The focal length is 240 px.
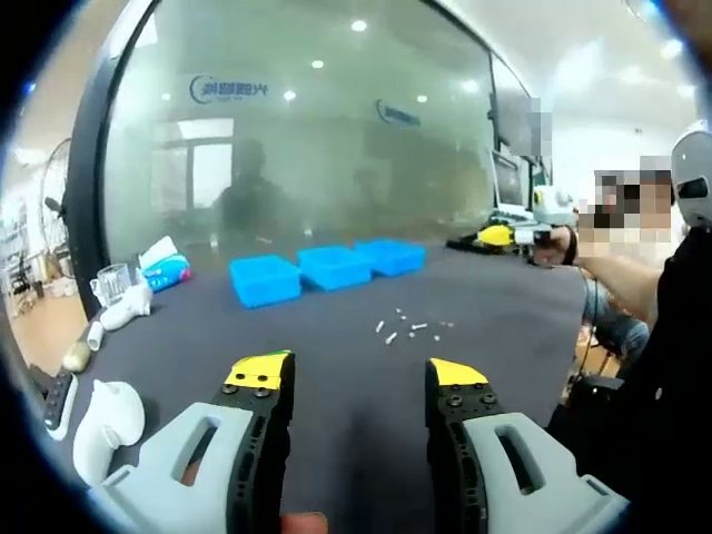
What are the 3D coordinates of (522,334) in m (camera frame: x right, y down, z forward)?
(0.234, 0.111, 0.276)

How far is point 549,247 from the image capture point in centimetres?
32.2

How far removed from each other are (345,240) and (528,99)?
1.264 m

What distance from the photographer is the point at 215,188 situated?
53.0 cm

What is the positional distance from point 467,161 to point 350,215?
774 mm

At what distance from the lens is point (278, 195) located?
2.097ft

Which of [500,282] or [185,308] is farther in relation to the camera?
[500,282]

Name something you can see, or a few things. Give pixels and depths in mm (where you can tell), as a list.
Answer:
- dark grey tabletop (334,367): 241 mm
- frosted glass wall (312,134)

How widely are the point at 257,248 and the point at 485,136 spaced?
139.6 cm

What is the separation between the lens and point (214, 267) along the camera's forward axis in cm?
57.8

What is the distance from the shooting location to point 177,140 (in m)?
0.426

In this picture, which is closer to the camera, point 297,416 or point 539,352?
point 297,416

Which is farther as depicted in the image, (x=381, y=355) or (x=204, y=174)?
(x=204, y=174)

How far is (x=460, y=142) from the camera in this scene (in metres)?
1.041

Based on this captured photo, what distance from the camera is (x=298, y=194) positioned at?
2.208 feet

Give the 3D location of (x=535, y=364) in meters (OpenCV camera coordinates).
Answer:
(0.211, 0.129, 0.209)

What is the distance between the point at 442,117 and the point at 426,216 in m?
0.501

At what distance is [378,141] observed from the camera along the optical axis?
0.785 meters
